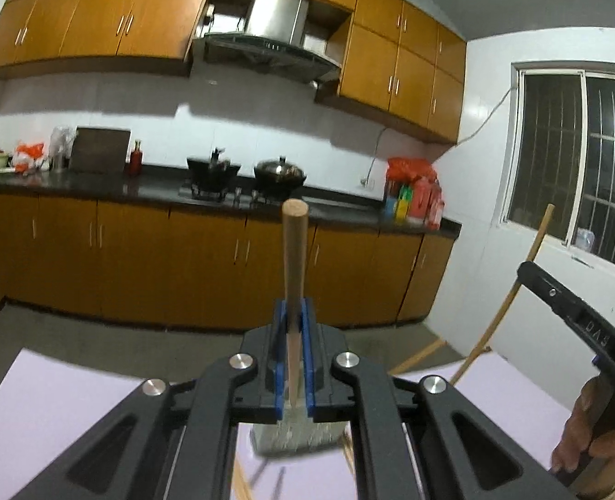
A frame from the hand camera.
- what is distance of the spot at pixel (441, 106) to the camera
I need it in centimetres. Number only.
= 183.2
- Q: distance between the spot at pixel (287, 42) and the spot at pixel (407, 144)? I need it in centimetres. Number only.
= 144.4
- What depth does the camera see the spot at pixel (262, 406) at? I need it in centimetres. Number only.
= 6.4
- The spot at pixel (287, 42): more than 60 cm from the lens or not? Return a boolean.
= true
